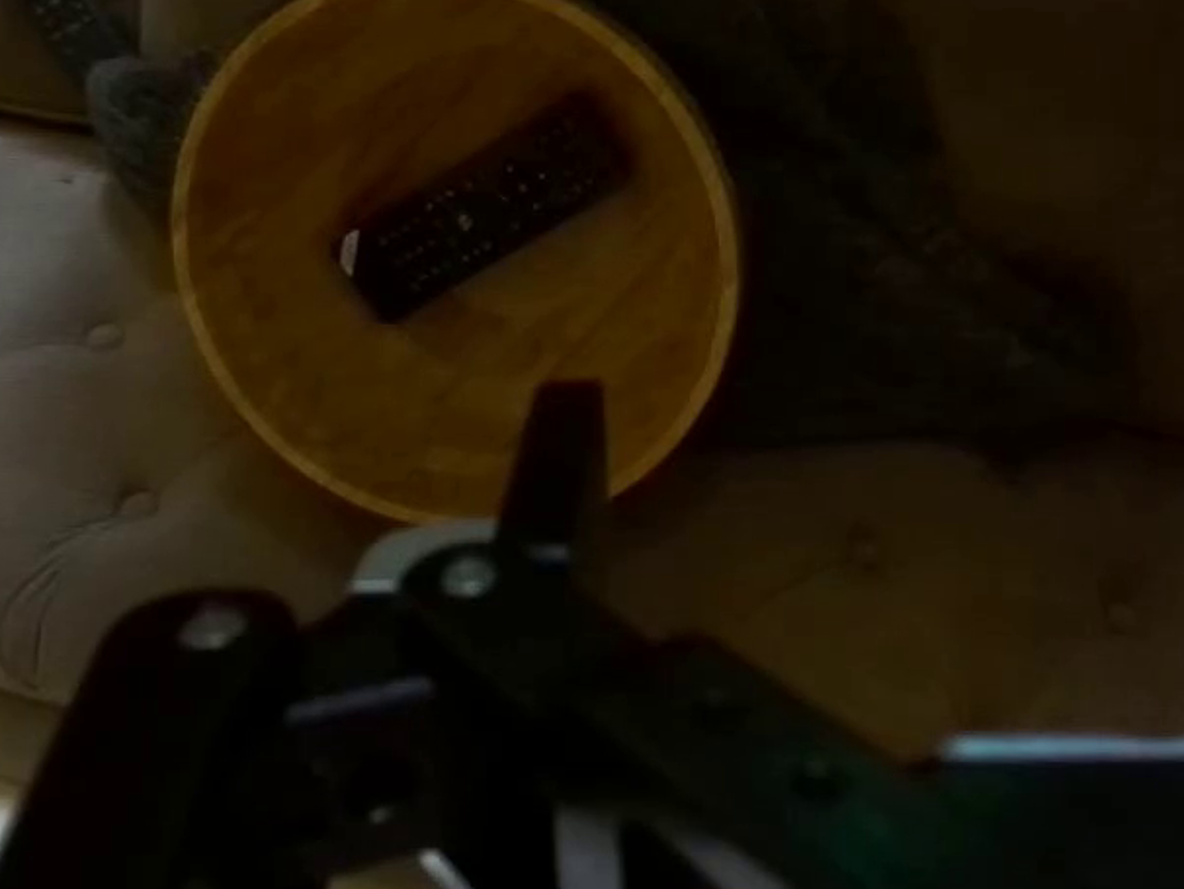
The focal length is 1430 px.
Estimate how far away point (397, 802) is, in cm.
11.4
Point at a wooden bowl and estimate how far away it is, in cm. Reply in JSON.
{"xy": [499, 374], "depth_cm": 80.1}
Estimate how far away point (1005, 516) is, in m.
0.858
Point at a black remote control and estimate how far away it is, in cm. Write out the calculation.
Position in the image: (483, 211)
Edge pixels: (457, 164), (511, 255)
Size in pixels = sqrt((511 - 457)^2 + (255 - 164)^2) = 106 px
Real size: about 5.7 cm
Distance from the camera = focal length * real size / size in pixels = 1430 * 5.7 / 106 = 76.9 cm
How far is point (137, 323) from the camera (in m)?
0.880
